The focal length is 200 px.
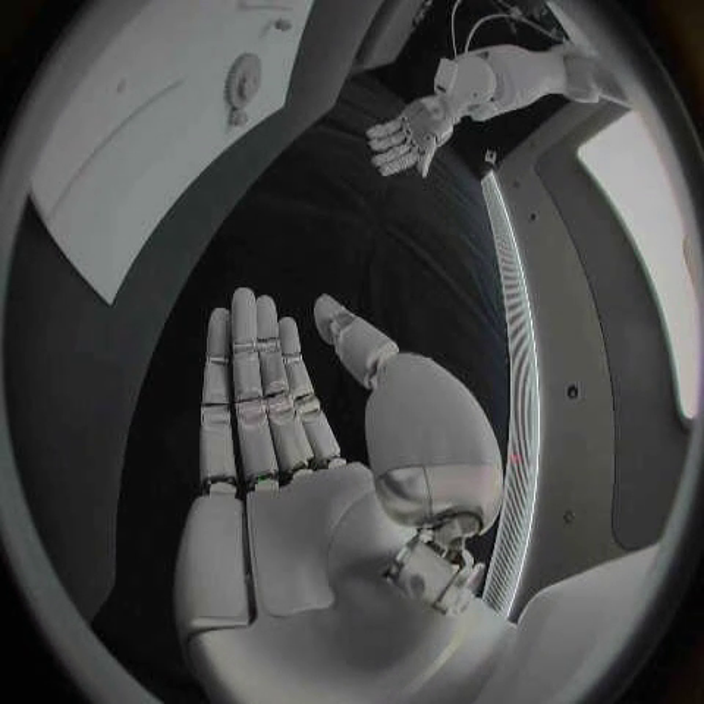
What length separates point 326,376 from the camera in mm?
620

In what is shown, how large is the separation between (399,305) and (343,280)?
30.6cm

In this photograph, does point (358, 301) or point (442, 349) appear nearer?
point (358, 301)

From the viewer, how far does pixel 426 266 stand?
1033 millimetres

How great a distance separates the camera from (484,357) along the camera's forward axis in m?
1.06

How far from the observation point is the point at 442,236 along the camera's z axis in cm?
118.4

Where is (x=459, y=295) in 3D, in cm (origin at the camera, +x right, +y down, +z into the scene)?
(71.6, -28.6, 112.2)

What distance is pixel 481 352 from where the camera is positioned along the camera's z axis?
1061 millimetres

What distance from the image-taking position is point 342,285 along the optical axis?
0.69 metres

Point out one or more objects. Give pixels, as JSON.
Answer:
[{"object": "board", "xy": [116, 147]}]

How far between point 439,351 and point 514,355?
75.6cm

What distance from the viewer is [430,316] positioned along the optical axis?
0.96 meters

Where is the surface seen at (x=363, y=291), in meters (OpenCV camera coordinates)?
(0.062, -0.185, 0.738)

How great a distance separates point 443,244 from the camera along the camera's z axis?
1.18 meters

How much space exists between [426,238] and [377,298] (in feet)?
2.00

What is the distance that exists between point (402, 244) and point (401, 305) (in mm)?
303
